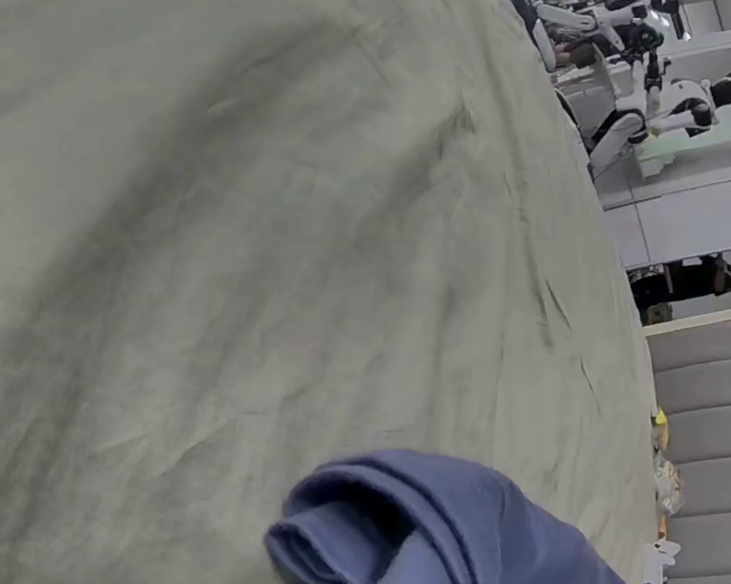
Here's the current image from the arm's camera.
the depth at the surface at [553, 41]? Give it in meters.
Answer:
About 3.61 meters
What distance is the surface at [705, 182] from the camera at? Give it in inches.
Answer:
About 115 inches
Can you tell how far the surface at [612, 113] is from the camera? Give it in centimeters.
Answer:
About 256 centimeters
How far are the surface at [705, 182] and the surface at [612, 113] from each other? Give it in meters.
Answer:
About 1.20 meters
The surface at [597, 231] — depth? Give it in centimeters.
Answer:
About 74 centimeters
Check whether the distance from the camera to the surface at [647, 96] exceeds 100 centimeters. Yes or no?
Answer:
Yes
